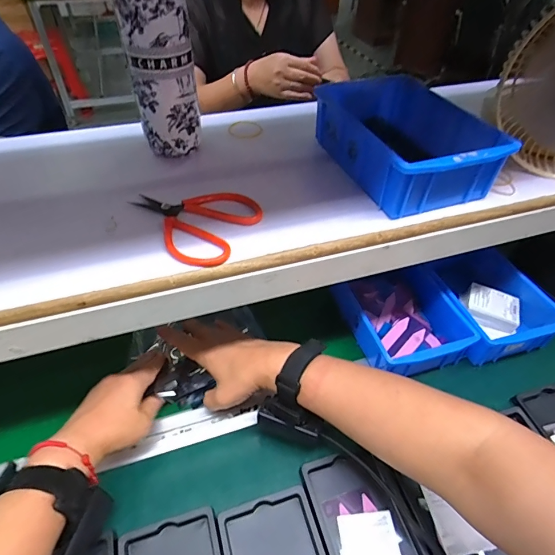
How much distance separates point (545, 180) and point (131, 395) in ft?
1.70

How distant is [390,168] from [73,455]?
382 millimetres

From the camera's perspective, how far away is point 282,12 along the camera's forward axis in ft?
2.96

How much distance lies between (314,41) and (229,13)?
0.692 feet

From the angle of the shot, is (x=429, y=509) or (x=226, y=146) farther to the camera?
(x=226, y=146)

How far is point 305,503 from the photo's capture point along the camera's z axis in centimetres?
40.5

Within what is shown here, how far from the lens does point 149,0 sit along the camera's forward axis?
1.149 ft

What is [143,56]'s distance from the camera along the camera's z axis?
384 millimetres

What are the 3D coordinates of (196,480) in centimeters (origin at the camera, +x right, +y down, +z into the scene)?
(-9.0, 22.5, 43.8)

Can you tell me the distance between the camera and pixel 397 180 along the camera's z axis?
1.186 ft

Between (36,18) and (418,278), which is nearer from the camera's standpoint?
(418,278)

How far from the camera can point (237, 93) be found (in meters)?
0.79

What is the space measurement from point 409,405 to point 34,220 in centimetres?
45.8

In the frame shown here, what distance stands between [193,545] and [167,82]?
1.523ft

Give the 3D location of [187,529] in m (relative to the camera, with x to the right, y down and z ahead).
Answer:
(-0.091, 0.255, 0.399)

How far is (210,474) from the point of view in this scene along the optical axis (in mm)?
442

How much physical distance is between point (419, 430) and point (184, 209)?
296 millimetres

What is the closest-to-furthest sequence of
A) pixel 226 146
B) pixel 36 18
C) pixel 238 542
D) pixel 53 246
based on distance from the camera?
pixel 238 542 < pixel 53 246 < pixel 226 146 < pixel 36 18

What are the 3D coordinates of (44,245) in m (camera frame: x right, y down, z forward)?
(-0.265, -0.036, 0.450)

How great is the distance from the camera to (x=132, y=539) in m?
0.38

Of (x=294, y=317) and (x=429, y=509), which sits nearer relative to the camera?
(x=429, y=509)

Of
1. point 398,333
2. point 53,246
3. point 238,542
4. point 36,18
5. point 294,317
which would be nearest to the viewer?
point 238,542

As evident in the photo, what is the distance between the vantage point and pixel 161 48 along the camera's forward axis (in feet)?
1.25
